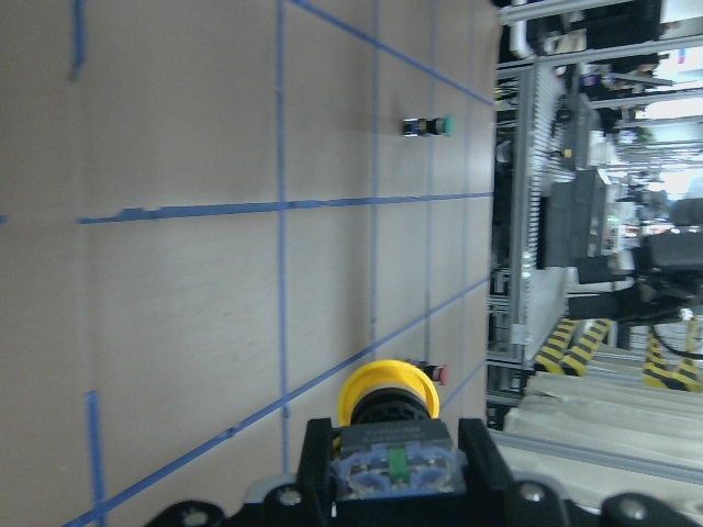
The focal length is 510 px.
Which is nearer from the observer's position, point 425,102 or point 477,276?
point 425,102

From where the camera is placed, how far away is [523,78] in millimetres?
1957

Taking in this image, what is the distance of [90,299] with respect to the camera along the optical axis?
404mm

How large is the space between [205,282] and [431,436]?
0.403 meters

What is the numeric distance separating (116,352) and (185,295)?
0.084m

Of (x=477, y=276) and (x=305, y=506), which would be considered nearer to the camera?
(x=305, y=506)

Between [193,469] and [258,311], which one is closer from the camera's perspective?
[193,469]

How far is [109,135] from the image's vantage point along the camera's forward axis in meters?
0.411

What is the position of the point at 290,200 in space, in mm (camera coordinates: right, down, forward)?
(-79, -80, 626)

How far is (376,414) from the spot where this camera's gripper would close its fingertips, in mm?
14

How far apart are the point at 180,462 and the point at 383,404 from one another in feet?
1.293

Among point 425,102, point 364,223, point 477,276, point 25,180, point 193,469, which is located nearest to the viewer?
point 25,180

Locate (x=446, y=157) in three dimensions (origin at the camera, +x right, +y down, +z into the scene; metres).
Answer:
(0.197, -0.232, 1.094)

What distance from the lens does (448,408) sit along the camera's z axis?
1214mm

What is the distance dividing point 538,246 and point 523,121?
0.519 metres

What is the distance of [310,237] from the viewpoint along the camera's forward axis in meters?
0.669

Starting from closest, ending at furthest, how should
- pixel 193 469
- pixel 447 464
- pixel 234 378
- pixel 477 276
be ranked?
pixel 447 464 → pixel 193 469 → pixel 234 378 → pixel 477 276

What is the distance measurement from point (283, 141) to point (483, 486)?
53.9cm

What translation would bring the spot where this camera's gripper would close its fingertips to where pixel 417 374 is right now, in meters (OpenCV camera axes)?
(0.011, -0.016, 0.032)

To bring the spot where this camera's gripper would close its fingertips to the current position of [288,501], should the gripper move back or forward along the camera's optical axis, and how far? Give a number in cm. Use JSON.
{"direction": "back", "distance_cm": 5.0}

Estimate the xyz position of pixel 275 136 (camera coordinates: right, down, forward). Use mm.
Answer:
(-93, -150, 593)

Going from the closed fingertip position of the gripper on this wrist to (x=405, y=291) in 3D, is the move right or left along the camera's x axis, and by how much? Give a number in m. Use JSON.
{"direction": "right", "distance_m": 0.083}

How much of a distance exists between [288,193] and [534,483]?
53.9 centimetres

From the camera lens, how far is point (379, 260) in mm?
848

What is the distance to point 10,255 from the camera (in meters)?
0.350

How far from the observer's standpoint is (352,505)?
12.8 centimetres

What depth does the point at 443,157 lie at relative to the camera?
3.524 feet
